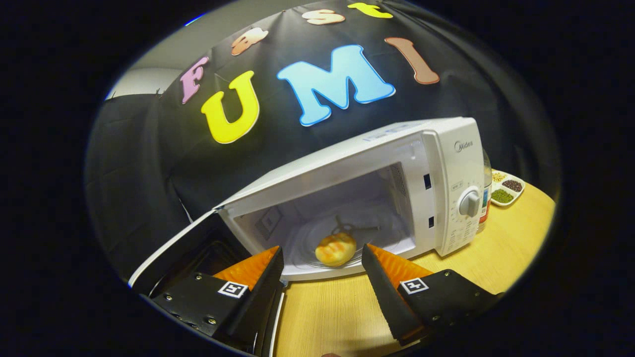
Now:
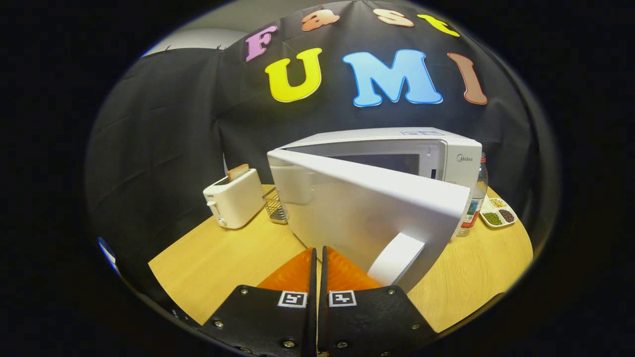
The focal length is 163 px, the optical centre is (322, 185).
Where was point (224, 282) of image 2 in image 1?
out of view
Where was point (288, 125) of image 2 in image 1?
[239, 167]
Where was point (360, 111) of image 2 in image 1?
[311, 131]
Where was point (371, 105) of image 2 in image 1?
[321, 120]
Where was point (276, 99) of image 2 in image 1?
[219, 142]
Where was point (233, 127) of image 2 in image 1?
[186, 182]
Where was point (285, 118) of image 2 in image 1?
[234, 161]
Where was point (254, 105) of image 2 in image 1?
[200, 154]
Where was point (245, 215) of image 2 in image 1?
hidden
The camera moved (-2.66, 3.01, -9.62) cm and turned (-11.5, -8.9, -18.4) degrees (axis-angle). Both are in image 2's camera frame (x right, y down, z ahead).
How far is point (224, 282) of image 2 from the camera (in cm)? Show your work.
Match in image 1: out of view, so can't triangulate
Depth by eye ≈ 25.2 cm
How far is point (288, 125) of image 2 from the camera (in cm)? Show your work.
Match in image 1: (239, 167)
Lens distortion: too large to triangulate
Depth by eye ≈ 69.3 cm
